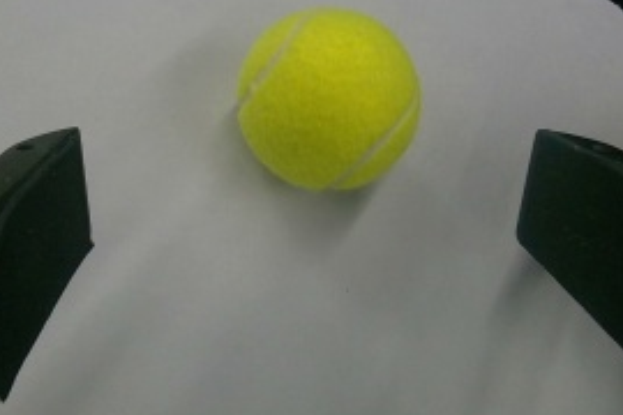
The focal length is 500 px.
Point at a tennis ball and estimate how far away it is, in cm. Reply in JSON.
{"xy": [328, 79], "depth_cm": 15.6}
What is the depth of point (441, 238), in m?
0.21
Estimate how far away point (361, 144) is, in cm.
16.0
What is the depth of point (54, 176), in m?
0.09
